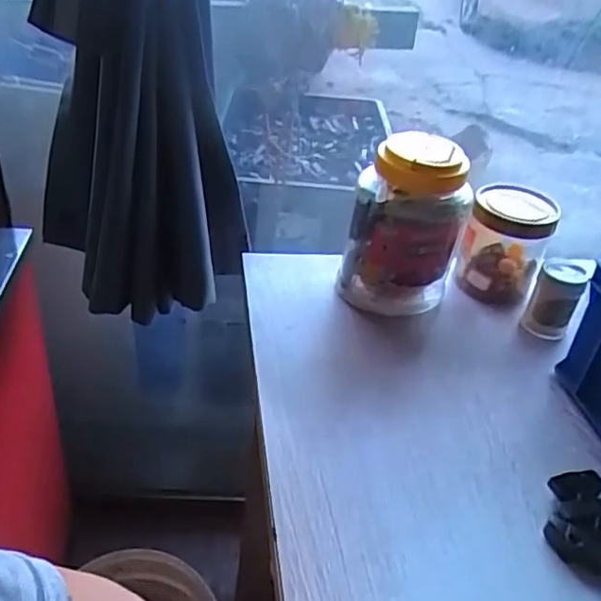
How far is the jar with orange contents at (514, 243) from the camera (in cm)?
68.8
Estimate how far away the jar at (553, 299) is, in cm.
64.0
